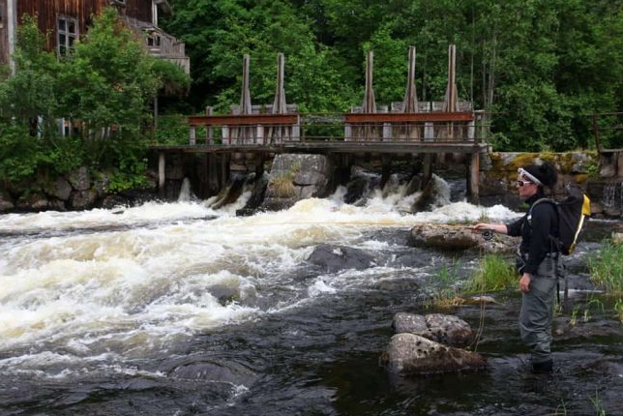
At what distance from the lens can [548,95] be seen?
23091 mm

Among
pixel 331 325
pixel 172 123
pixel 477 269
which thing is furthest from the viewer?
pixel 172 123

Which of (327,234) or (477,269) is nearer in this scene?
(477,269)

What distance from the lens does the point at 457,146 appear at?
17.6m

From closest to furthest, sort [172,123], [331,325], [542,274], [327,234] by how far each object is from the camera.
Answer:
1. [542,274]
2. [331,325]
3. [327,234]
4. [172,123]

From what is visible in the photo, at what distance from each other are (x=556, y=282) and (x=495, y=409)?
1260 mm

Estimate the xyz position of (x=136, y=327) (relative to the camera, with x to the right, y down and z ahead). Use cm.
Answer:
(-211, 144, 768)

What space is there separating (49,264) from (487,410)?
781 cm

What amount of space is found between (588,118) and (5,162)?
67.7 ft

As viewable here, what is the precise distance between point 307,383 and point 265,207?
40.4 ft

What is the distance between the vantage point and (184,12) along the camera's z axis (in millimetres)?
32564

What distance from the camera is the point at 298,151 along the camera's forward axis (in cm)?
1958

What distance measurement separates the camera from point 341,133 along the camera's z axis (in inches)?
978

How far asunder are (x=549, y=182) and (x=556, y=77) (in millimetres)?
22221

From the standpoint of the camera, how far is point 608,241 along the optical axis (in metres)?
11.8

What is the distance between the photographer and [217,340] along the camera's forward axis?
283 inches

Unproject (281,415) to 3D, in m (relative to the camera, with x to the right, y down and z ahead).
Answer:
(-0.25, 1.72, 5.27)

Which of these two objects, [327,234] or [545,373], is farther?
[327,234]

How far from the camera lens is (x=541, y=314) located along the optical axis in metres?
5.59

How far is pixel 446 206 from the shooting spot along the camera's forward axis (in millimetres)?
18245

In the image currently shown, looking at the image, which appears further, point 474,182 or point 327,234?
point 474,182

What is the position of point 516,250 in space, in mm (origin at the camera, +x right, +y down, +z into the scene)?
(3808, 783, 11727)

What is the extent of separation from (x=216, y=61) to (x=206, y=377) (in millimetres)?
26865
